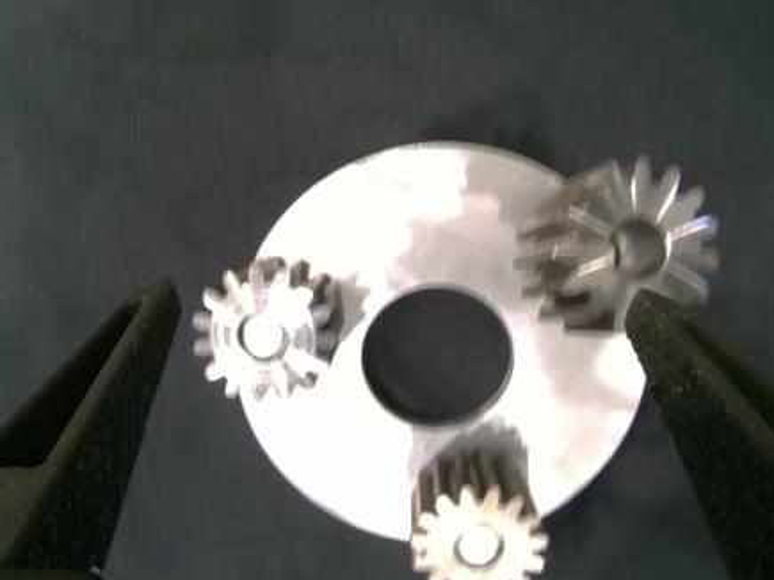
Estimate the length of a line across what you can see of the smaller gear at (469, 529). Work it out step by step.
Physical size: about 3.9 cm
Edge pixels: (413, 529), (538, 529)
Apparent size = 538 - 413 = 125 px
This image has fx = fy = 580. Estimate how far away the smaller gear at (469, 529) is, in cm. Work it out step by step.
Depth = focal length * physical size / apparent size = 580 * 3.9 / 125 = 18.1 cm
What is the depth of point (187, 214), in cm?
19.7
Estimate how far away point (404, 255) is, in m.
0.19
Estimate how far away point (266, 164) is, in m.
0.19
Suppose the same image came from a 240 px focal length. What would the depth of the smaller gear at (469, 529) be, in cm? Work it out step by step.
Depth = focal length * physical size / apparent size = 240 * 3.9 / 125 = 7.5 cm
